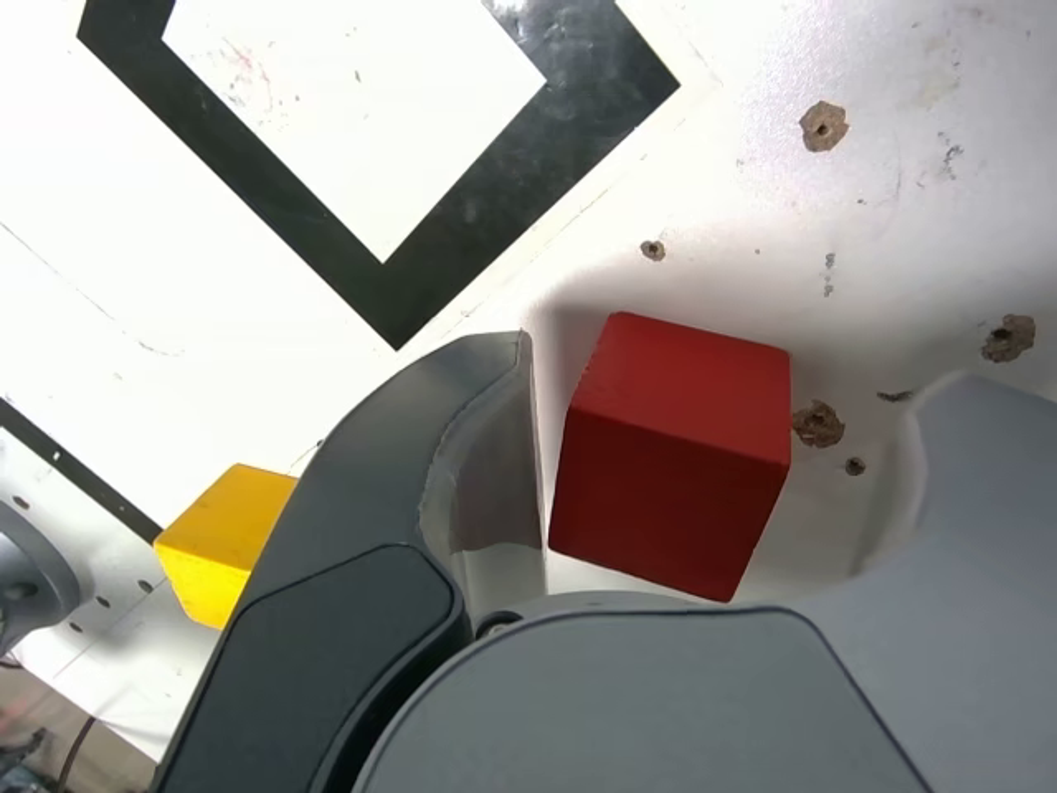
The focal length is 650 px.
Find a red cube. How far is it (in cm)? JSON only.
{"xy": [673, 450], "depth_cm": 11.5}
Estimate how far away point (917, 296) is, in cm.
12.6
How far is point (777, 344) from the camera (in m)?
0.140
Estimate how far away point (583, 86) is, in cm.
12.4
